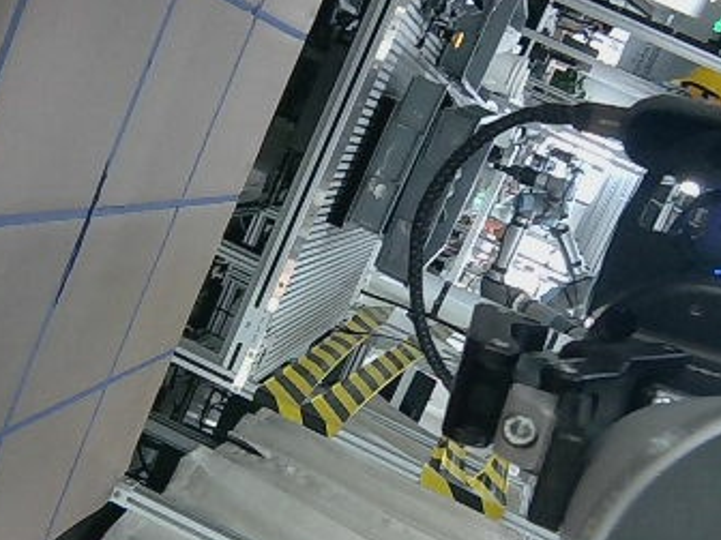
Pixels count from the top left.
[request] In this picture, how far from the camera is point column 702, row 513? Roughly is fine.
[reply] ~10 inches.
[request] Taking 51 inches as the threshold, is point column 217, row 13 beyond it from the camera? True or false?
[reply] False.
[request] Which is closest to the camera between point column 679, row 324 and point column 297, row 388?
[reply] Point column 679, row 324.
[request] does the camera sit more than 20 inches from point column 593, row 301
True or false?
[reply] False.
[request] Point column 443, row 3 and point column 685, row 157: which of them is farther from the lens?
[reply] Point column 443, row 3.
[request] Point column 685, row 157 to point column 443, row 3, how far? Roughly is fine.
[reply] ~74 inches.
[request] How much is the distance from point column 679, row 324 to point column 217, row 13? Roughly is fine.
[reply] ~32 inches.
